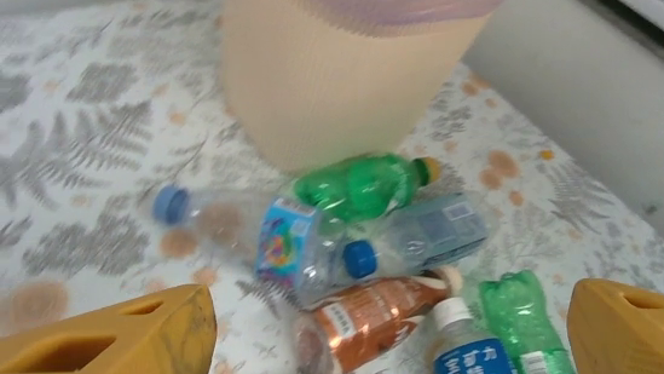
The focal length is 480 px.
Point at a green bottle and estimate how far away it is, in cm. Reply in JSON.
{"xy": [364, 183], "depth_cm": 45.7}
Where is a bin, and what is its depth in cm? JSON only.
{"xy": [328, 69], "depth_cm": 38.9}
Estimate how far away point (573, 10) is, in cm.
75.6
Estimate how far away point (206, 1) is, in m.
0.644
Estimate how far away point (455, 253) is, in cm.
46.1
